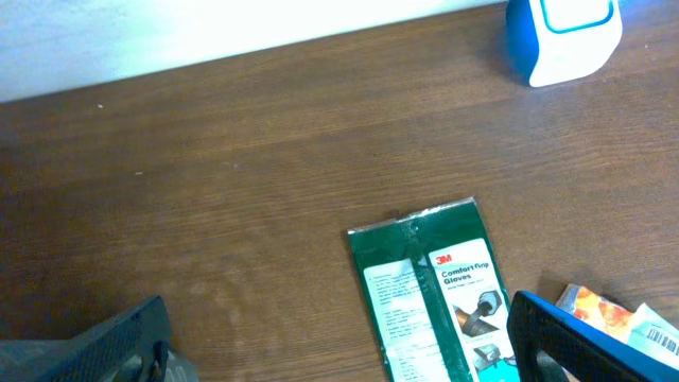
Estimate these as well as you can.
The barcode at column 656, row 335 left of the gripper?
=> no
Let me know the depth of the barcode at column 656, row 335.
=> The distance from the camera to the barcode at column 656, row 335 is 30.3 centimeters.
wrist cam says up or down from the gripper's centerline for the barcode at column 656, row 335?
=> In the camera picture, the jaws need to travel toward the barcode at column 656, row 335 by going down.
